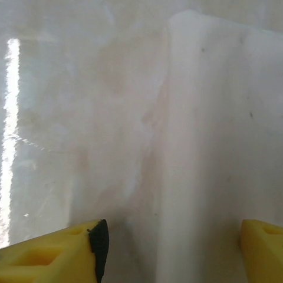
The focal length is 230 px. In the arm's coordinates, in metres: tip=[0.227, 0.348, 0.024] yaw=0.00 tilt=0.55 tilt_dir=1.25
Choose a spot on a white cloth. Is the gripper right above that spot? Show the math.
White cloth: at (248, 129)
Spot straight below the gripper: (169, 224)
Error right in the image ~ 0.041 m
Error up in the image ~ 0.043 m
Image right, in the arm's axes = (cos(yaw), sin(yaw)) = (cos(0.00), sin(0.00)) = (1.000, 0.000)
Image up, in the arm's axes = (-sin(yaw), cos(yaw)) = (0.000, 1.000)
Move = error right * image right + error up * image up = 0.041 * (1.000, 0.000) + 0.043 * (0.000, 1.000) = (0.041, 0.043) m
New position = tip + move = (0.227, 0.348) + (0.041, 0.043) = (0.268, 0.391) m
Length of the move = sqrt(0.041**2 + 0.043**2) = 0.059 m
Lined up (within 0.02 m)? 0.059 >= 0.02, so no
